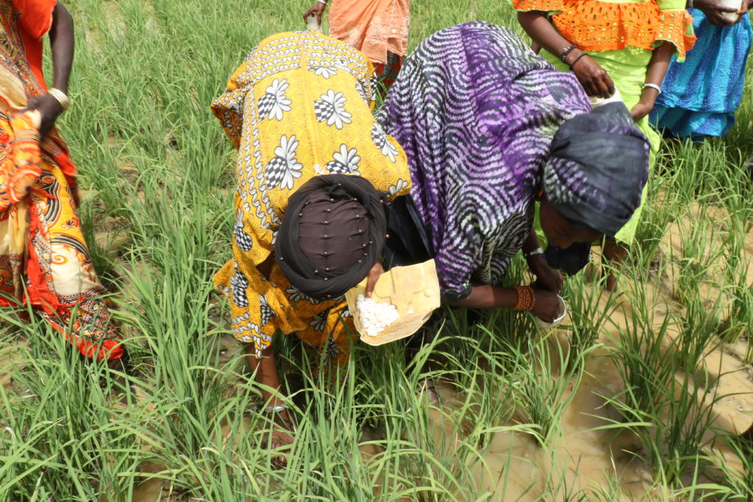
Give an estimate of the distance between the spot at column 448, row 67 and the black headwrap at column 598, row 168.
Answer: About 54 cm.
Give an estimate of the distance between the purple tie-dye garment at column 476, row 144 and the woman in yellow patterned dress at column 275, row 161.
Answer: About 49 cm.
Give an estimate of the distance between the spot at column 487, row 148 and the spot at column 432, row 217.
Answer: About 29 cm.
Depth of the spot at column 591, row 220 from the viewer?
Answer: About 147 cm.
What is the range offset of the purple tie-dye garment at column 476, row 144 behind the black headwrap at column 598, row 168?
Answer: About 23 cm.
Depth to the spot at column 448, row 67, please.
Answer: About 177 cm.
